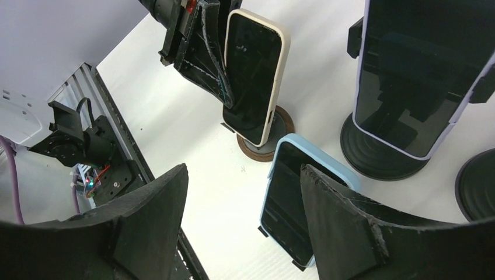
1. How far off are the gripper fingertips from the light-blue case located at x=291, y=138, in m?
~0.071 metres.
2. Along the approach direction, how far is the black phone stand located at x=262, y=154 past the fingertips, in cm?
~15.0 centimetres.
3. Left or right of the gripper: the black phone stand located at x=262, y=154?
Right.
